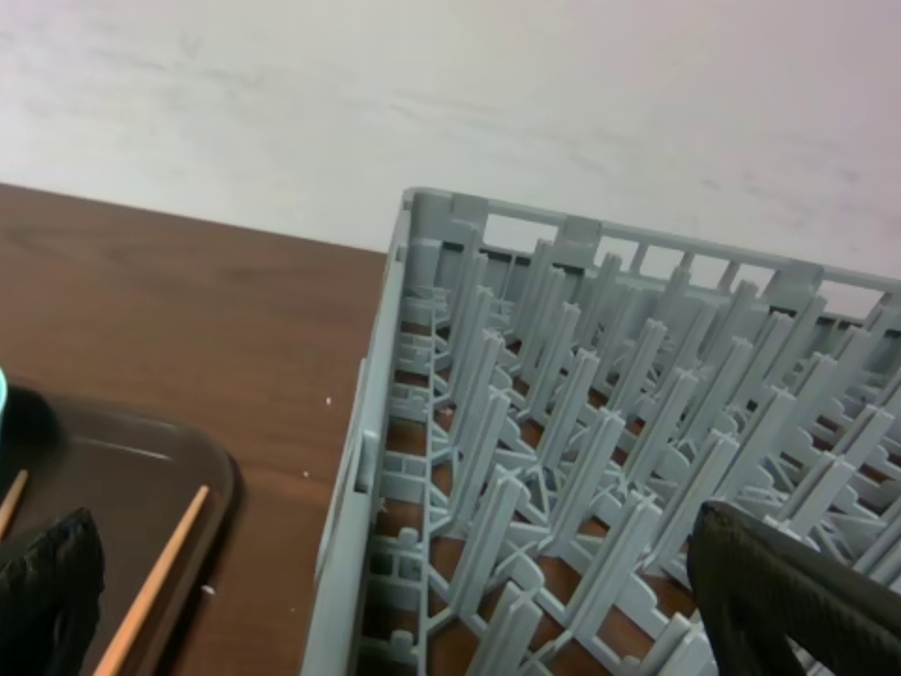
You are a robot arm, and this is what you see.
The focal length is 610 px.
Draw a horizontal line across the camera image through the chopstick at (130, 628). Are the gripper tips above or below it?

above

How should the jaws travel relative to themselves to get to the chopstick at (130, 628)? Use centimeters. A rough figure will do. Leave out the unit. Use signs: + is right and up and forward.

[-10, -13, 10]

